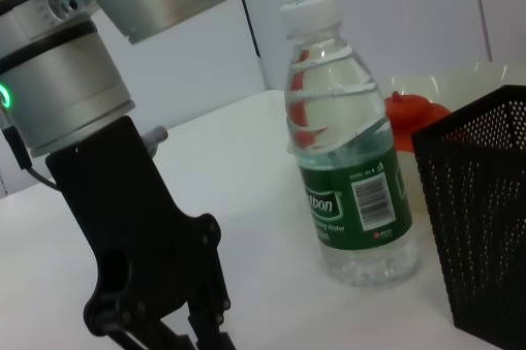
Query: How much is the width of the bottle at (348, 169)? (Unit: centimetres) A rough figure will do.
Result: Around 6 centimetres across.
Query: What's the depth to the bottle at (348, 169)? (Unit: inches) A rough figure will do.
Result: 14 inches or so.
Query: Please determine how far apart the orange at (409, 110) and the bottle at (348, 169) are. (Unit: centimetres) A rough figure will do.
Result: Estimated: 14 centimetres.
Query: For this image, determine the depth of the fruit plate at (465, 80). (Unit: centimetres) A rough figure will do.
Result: 57 centimetres or so.
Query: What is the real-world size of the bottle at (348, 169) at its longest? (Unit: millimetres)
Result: About 178 millimetres, I think.
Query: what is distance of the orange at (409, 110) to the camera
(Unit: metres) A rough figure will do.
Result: About 0.48 metres.
